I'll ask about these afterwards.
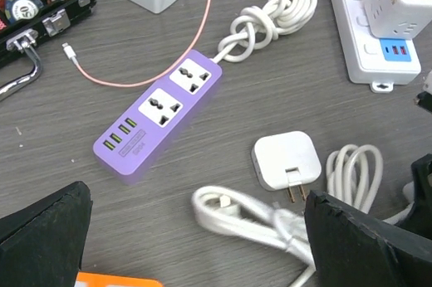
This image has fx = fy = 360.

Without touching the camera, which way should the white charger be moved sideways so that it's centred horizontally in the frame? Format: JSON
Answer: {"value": "left"}
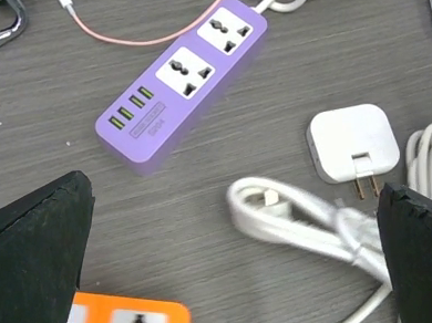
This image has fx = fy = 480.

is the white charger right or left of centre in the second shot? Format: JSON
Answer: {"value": "right"}
